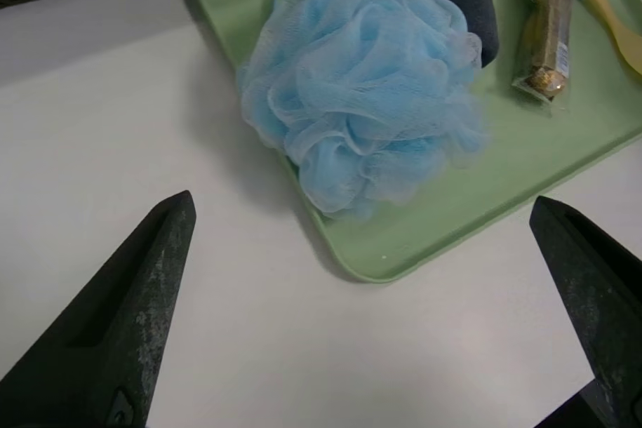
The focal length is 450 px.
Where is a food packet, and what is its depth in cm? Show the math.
Position in the image: (541, 68)
Opposite edges: (522, 34), (568, 38)
Size in the image = √((568 - 522)² + (38 - 34)²) = 46 px
Real size ≈ 3.5 cm
Distance = focal length × real size / size in the image = 450 × 3.5 / 46 = 34.2 cm
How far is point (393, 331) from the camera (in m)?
0.306
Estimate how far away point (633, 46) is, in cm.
40.7
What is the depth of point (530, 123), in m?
0.368
